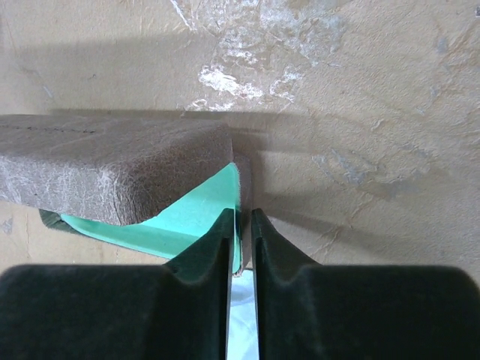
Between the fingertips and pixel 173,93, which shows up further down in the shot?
the fingertips
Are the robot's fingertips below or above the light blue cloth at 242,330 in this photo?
above
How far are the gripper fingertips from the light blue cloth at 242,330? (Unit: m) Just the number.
0.091
